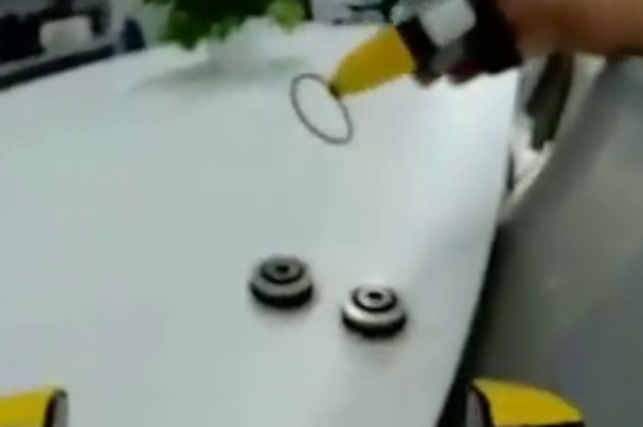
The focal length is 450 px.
the small round metal wheel located at <281, 279> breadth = 0.041 m.
